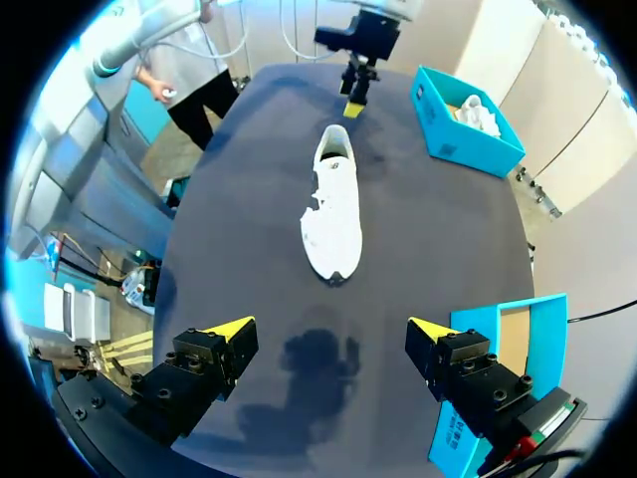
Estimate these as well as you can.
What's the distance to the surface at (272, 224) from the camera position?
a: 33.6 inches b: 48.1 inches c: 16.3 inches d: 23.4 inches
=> c
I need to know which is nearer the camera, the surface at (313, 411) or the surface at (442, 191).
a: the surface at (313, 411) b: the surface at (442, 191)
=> a
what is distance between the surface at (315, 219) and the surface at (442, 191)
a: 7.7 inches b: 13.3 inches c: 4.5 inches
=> b
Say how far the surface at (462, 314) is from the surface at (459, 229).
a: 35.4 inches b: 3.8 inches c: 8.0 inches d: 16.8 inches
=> c
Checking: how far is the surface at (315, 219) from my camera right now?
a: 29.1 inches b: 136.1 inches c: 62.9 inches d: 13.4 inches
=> d
